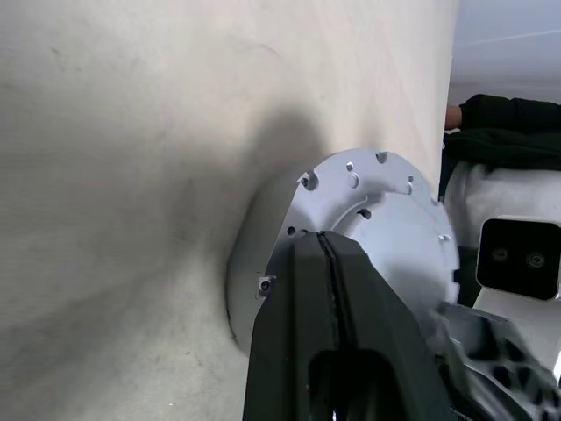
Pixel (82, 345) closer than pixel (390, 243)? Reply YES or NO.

YES

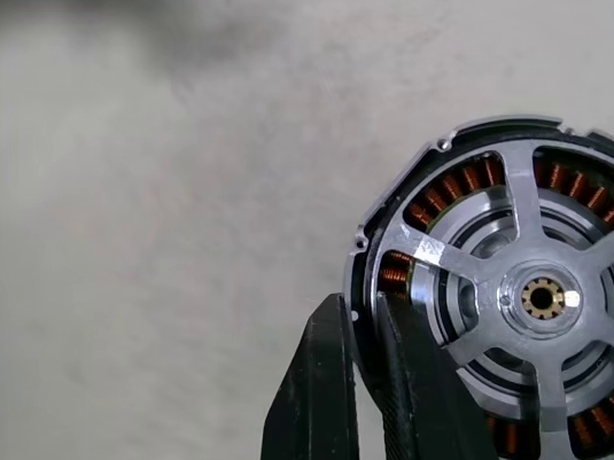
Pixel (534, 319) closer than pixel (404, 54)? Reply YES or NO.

YES

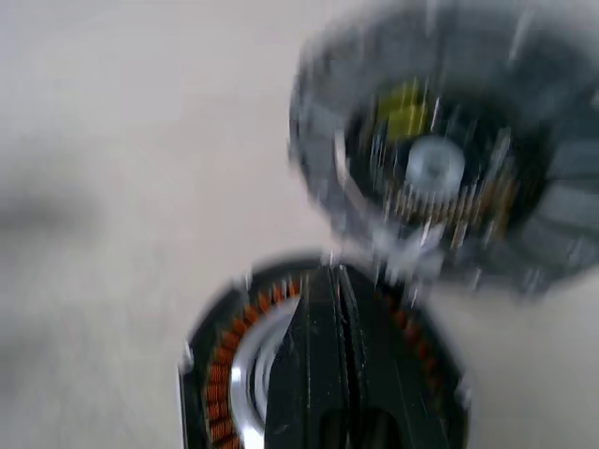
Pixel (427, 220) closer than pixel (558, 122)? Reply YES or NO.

NO

